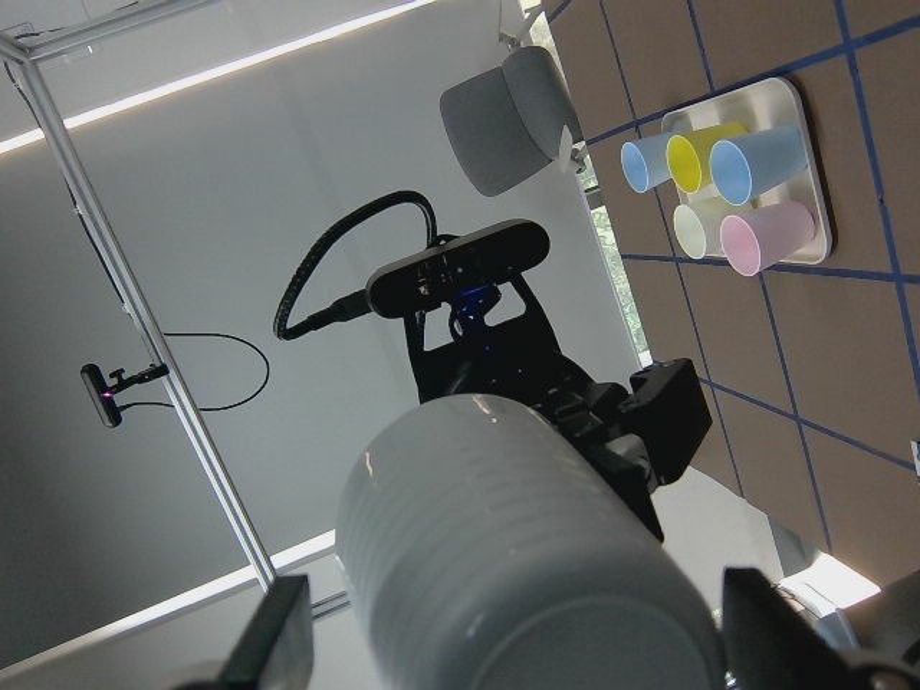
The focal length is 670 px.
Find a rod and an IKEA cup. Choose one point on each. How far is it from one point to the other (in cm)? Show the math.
Rod: pixel (33, 82), depth: about 114.6 cm
IKEA cup: pixel (765, 236), depth: about 75.9 cm
Difference in the image plane: about 113.4 cm
Depth difference = 114.6 - 75.9 = 38.7 cm
Total distance = sqrt(difference in the image plane^2 + depth difference^2) = sqrt(113.4^2 + 38.7^2) = 119.8 cm
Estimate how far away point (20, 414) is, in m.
2.373
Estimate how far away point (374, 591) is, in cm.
14.9
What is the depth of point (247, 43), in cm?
222.3
